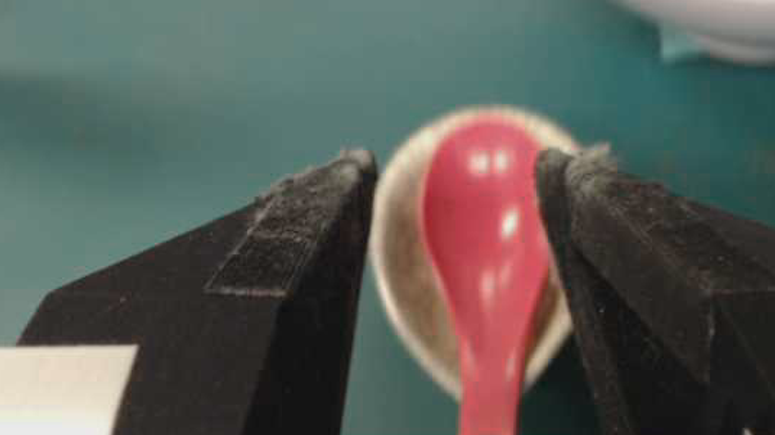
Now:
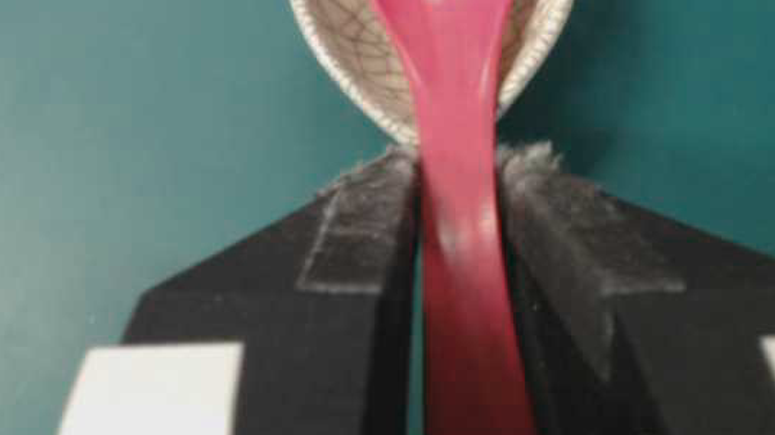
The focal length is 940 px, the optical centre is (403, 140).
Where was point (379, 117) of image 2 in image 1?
[437, 372]
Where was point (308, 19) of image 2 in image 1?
[390, 293]
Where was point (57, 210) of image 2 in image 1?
out of view
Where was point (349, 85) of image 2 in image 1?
[419, 351]
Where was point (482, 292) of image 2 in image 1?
out of view
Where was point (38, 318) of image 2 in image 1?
out of view
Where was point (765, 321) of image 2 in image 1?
on the gripper
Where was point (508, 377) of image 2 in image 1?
out of view
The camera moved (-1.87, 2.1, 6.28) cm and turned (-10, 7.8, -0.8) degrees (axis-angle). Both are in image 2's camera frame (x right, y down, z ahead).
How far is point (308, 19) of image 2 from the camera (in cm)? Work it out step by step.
Match in image 1: (390, 293)
Lens distortion: small
Corrected for the turn = (390, 293) rotated by (10, -7.8, 0.8) degrees = (261, 127)
Parallax in y = 127 - 19 = 108 px
Pixels from centre = 127 - 140 = -13 px
Depth = (focal length * move down - pixels from centre * move ahead) / parallax = (940 * 2.1 - (-13) * 6.28) / 108 = (1974 - (-81.64)) / 108 = 2055.64 / 108 = 19.0 cm
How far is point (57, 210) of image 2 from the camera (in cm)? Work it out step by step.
Match in image 1: out of view, so can't triangulate
Estimated depth: about 19.3 cm
